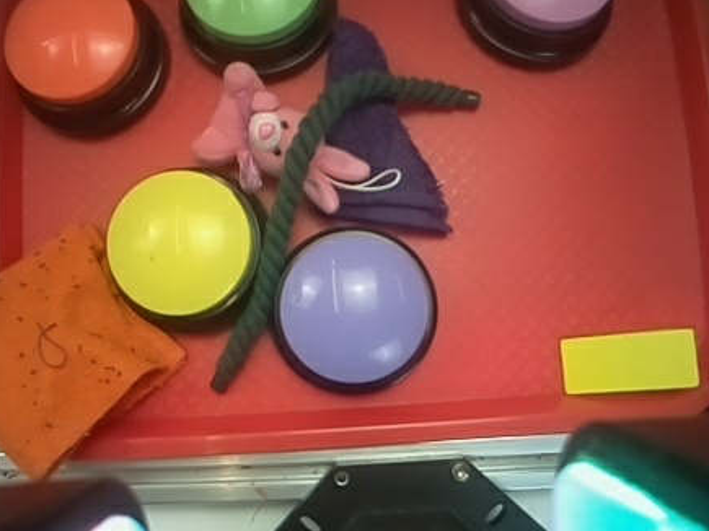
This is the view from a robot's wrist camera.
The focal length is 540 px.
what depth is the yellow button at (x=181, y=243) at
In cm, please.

Depth: 26.1 cm.

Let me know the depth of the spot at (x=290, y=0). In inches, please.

That's 11.0 in.

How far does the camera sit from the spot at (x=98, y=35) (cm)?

I'd say 27.8 cm.

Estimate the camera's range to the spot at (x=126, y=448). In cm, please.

Its depth is about 26.7 cm.

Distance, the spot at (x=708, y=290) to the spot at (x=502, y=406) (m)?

Just about 0.136 m.

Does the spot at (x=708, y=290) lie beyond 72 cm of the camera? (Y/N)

N

